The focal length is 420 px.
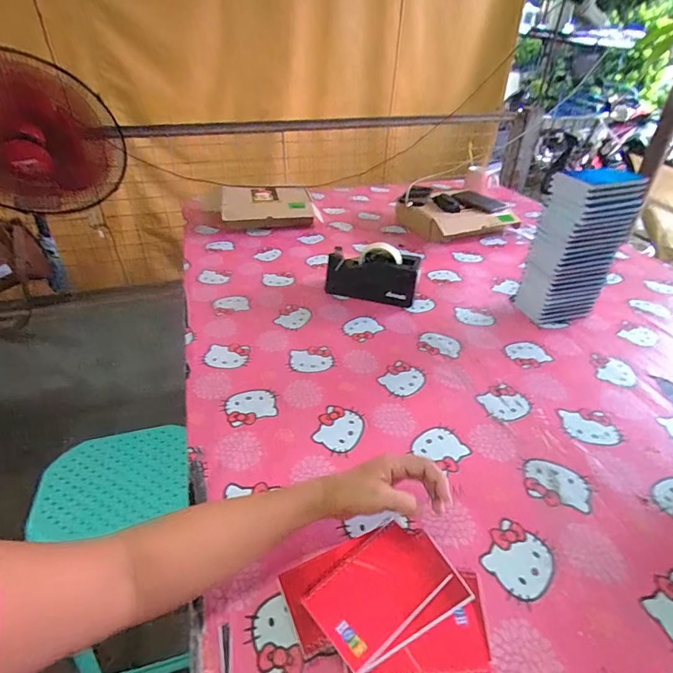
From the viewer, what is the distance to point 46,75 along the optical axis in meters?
1.03

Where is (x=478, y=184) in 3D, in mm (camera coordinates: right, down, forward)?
(533, -571, 1576)

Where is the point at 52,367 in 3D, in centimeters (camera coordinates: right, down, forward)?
(-116.1, 12.6, 172.1)

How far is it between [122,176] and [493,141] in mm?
1406

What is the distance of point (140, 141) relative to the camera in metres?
1.43

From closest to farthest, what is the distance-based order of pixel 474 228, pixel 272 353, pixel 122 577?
pixel 122 577 → pixel 272 353 → pixel 474 228

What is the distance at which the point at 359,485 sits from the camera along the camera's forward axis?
1.338ft

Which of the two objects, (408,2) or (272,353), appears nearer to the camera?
(272,353)

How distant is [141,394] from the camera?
1.85m

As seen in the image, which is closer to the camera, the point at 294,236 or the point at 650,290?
the point at 650,290

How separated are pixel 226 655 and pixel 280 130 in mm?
1511

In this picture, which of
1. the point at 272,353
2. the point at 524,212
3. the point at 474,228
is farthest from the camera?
the point at 524,212

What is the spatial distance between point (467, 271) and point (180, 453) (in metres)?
0.81

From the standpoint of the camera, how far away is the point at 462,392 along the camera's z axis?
702 millimetres

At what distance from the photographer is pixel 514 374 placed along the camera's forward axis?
0.74 meters

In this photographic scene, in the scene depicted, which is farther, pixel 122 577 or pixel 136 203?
pixel 136 203

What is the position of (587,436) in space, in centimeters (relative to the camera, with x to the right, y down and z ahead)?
(37.6, 14.9, 63.0)

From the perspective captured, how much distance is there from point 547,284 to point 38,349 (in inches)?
71.83

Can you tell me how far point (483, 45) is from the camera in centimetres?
197.8

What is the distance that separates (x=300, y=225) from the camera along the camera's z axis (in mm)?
1276

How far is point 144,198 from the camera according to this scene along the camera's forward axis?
1551 millimetres

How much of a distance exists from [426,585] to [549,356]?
52.4 cm

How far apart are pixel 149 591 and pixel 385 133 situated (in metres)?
1.70
